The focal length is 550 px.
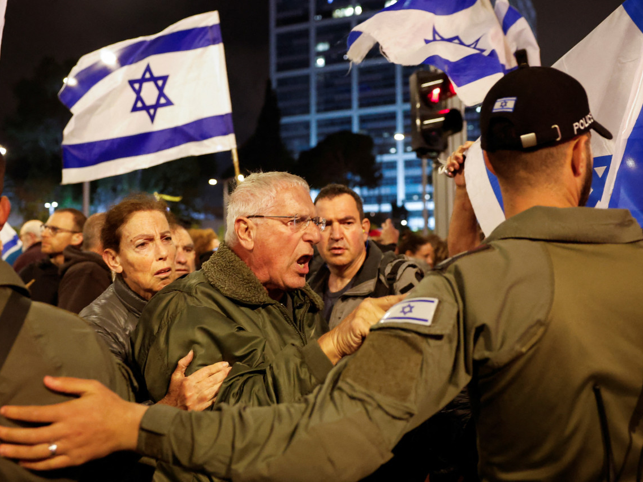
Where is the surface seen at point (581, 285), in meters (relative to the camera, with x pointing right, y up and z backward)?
(0.71, -0.12, -1.49)

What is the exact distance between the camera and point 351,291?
4321 mm

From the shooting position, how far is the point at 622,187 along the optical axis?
3.17m

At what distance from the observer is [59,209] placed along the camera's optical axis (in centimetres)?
627

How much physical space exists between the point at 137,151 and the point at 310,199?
3.99m

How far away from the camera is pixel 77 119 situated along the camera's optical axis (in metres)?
6.40

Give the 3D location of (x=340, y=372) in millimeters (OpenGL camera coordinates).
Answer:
(52, -369, -1529)

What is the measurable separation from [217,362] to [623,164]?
2.53 m

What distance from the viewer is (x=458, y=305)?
4.89 feet

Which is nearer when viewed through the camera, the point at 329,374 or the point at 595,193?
the point at 329,374

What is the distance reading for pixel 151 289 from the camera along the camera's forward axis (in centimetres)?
360

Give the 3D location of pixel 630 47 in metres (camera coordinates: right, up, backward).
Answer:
(1.94, 1.21, -3.43)

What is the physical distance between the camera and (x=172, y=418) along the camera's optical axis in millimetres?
1469

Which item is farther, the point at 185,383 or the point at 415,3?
the point at 415,3

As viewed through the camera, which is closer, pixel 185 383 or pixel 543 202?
pixel 543 202

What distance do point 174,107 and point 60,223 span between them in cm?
178

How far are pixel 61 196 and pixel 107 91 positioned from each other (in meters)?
34.5

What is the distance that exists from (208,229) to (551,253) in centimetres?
709

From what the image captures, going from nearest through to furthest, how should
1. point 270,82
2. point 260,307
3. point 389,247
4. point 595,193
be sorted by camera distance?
1. point 260,307
2. point 595,193
3. point 389,247
4. point 270,82

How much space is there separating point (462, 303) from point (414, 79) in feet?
23.6

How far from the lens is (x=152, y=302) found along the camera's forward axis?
2605mm

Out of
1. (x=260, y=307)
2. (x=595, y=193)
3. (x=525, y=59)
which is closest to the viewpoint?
(x=260, y=307)

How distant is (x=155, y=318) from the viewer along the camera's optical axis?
8.27ft
